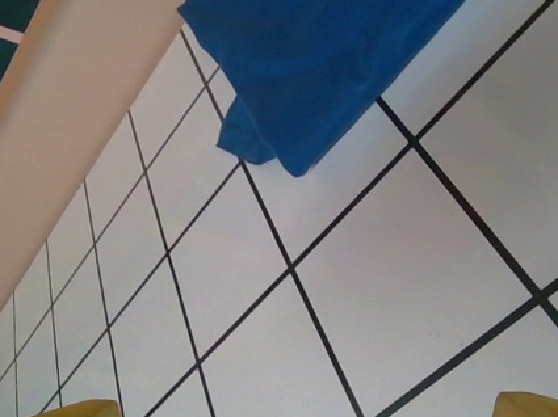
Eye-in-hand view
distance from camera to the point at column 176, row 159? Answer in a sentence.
The distance from the camera to the point at column 176, row 159 is 436 mm.
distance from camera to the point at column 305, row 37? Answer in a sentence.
The distance from the camera to the point at column 305, row 37 is 316 mm.
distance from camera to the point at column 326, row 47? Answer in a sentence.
The distance from the camera to the point at column 326, row 47 is 299 mm.
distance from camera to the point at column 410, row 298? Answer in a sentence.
The distance from the camera to the point at column 410, row 298 is 239 mm.
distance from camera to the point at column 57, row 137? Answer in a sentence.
The distance from the camera to the point at column 57, row 137 is 534 mm.
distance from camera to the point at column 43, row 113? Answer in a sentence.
The distance from the camera to the point at column 43, row 113 is 513 mm.
